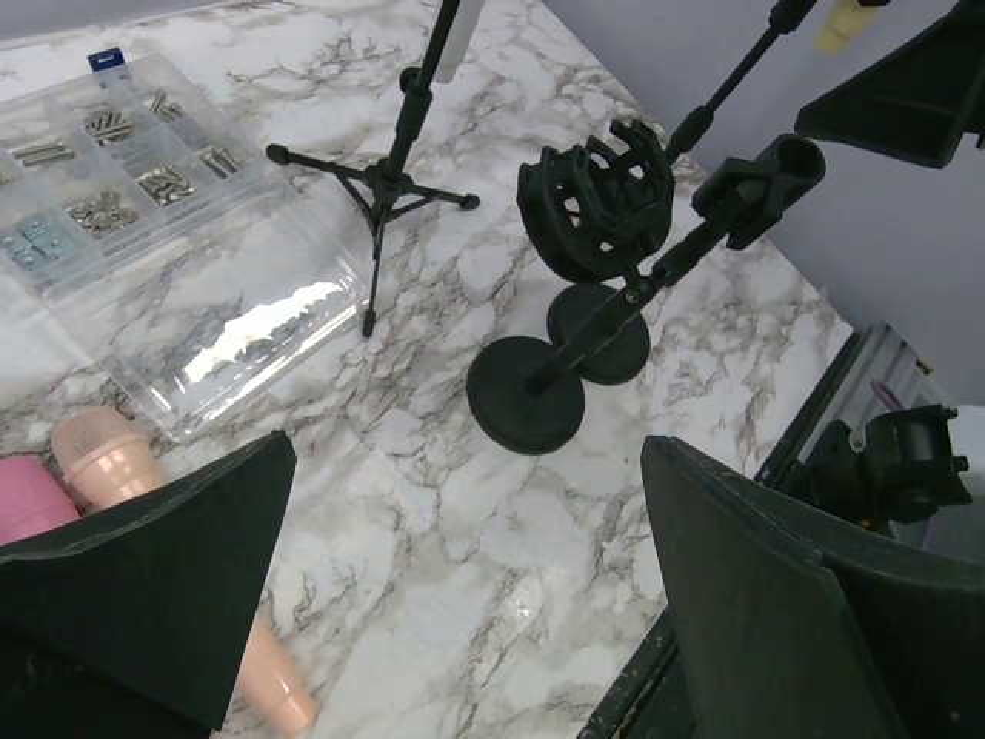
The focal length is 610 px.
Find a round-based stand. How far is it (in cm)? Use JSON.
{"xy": [525, 422], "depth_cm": 50.7}
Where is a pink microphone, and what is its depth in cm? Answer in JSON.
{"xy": [36, 507], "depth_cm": 33.5}
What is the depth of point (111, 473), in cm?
35.4
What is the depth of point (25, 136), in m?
0.451
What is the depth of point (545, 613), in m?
0.463
